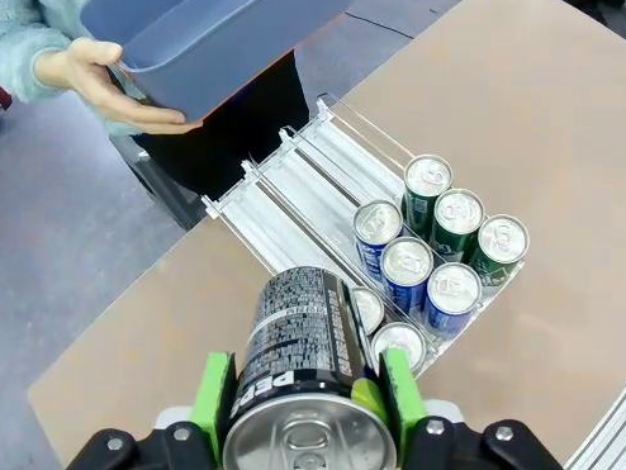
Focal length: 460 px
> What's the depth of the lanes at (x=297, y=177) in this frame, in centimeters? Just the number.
66.1
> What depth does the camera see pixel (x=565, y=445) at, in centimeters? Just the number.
45.6
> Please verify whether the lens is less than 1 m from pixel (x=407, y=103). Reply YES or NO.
YES.
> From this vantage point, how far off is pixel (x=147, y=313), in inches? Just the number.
24.8
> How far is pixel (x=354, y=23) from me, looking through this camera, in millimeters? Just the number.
2046
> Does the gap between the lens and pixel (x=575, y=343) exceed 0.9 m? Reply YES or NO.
NO.
